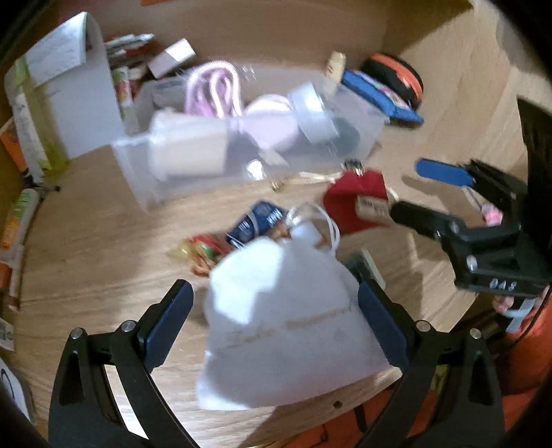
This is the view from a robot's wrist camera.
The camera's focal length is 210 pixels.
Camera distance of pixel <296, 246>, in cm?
approximately 12.3cm
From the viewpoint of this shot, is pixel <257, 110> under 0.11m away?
no
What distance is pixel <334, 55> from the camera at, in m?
approximately 0.322m
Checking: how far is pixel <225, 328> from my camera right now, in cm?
approximately 9.6cm
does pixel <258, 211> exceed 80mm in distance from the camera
yes
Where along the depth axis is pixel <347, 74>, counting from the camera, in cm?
approximately 35.5cm
